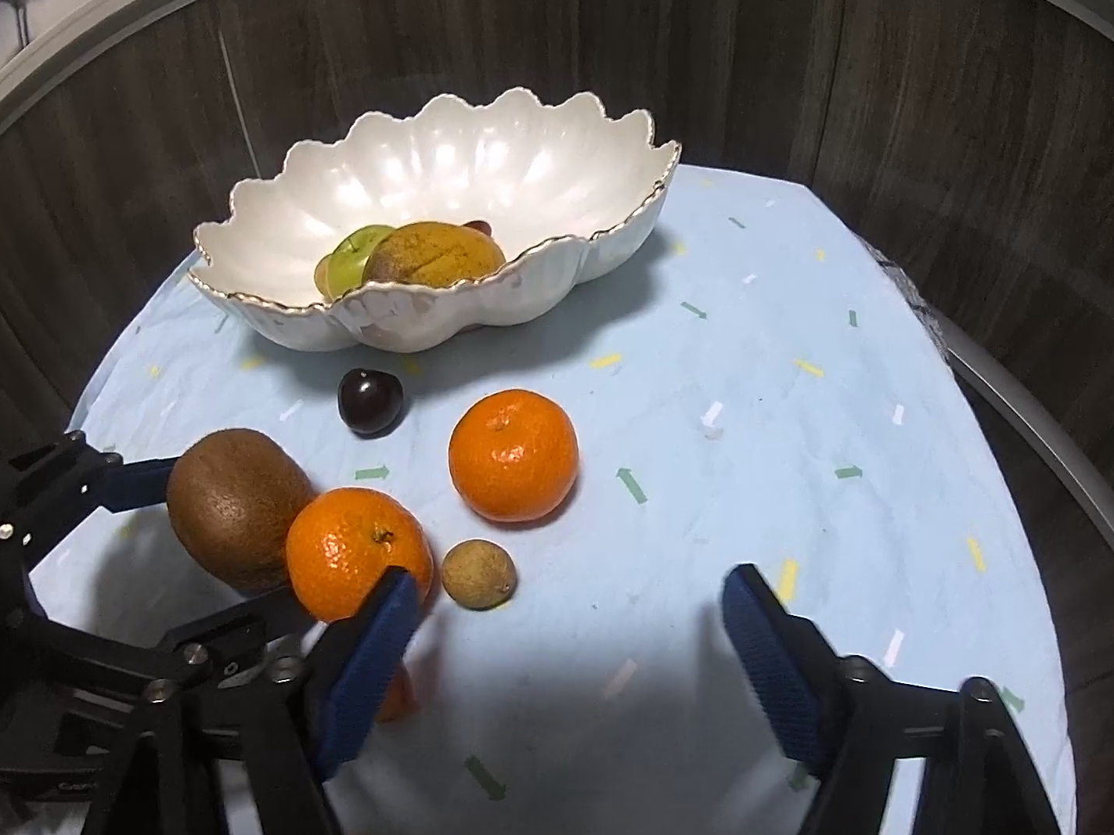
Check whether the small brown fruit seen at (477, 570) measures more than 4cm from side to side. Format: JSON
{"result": false}
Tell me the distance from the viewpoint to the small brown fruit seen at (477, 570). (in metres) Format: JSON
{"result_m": 0.140}
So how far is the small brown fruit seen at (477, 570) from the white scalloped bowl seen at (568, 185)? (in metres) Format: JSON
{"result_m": 0.269}
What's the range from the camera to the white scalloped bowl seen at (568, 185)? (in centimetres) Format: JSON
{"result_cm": 30.0}
